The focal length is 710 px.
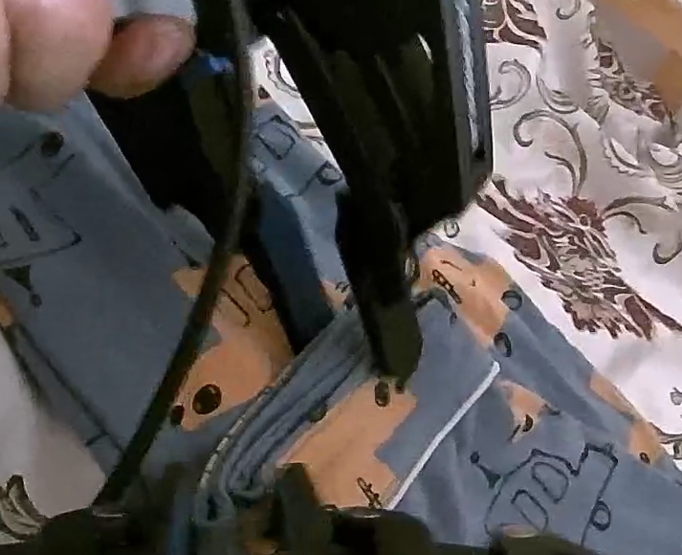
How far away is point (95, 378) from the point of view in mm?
168

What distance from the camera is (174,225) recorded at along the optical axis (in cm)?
21.9

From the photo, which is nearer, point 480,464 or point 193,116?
point 193,116

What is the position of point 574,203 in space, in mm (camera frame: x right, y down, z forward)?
(181, -58, 530)

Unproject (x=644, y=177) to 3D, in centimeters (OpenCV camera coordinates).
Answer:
(24.1, -7.9, 52.6)

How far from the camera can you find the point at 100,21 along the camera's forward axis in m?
0.116

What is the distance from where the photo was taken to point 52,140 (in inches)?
8.41

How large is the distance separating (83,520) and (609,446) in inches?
8.86

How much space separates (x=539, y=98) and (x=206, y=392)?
1.454 feet

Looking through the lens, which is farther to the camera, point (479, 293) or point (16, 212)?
point (479, 293)

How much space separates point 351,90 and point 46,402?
104mm

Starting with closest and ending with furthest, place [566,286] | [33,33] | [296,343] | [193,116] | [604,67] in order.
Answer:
[33,33], [193,116], [296,343], [566,286], [604,67]

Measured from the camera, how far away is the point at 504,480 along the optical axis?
0.226 m

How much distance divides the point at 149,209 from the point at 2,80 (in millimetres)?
105

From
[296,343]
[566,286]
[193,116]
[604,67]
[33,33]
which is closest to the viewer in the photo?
[33,33]

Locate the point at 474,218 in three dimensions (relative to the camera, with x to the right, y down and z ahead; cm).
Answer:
(7.8, -3.4, 40.9)

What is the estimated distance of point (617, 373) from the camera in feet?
1.163

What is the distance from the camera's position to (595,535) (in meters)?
0.228

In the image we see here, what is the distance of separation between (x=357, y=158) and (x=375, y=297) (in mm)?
40

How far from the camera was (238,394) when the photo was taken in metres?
0.188

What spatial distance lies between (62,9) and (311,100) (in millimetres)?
70

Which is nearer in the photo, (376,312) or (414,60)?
(414,60)

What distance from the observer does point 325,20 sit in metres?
0.151
